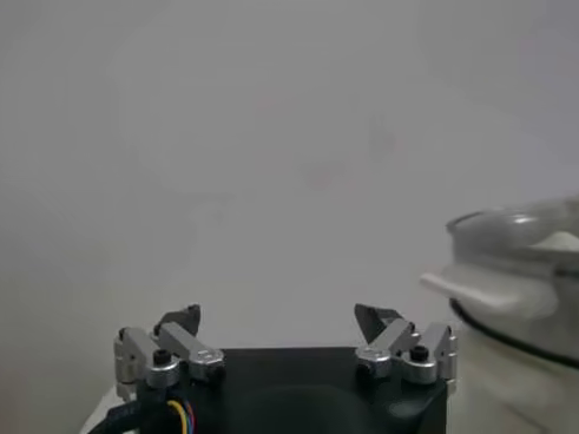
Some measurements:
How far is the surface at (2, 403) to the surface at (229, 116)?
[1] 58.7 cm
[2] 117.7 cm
1
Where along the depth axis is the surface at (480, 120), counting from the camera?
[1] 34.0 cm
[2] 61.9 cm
2
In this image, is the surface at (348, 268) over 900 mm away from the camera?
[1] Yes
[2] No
2
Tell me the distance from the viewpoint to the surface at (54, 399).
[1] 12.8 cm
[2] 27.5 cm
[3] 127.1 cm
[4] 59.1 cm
4
